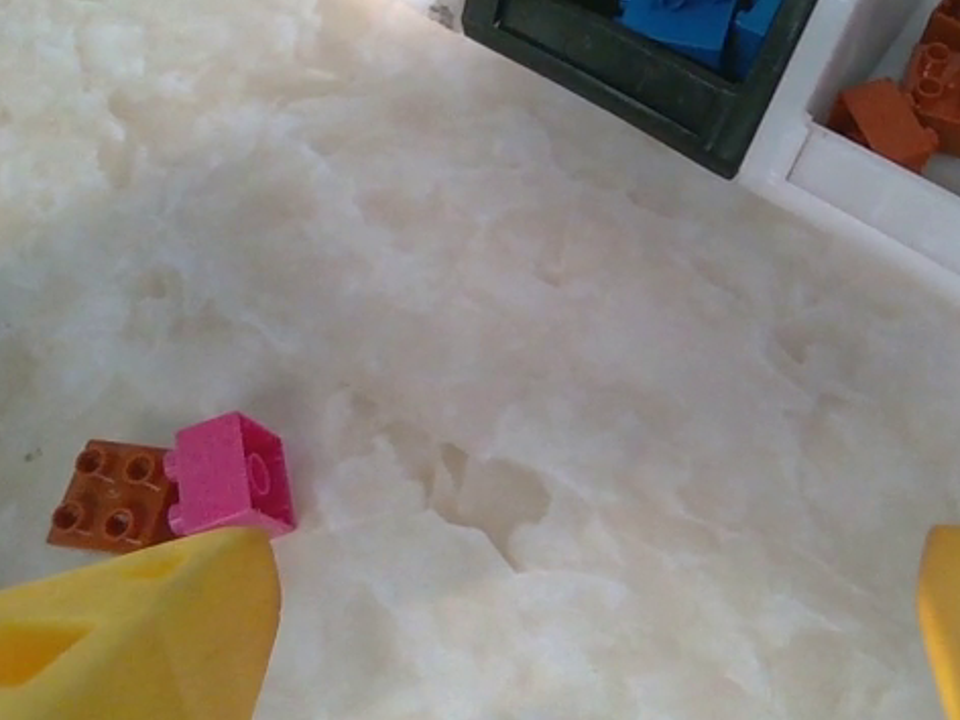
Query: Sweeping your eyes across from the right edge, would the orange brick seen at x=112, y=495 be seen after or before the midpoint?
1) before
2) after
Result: 2) after
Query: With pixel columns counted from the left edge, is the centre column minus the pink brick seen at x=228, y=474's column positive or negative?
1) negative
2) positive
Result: 2) positive
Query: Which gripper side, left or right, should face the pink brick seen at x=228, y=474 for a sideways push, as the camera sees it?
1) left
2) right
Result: 1) left
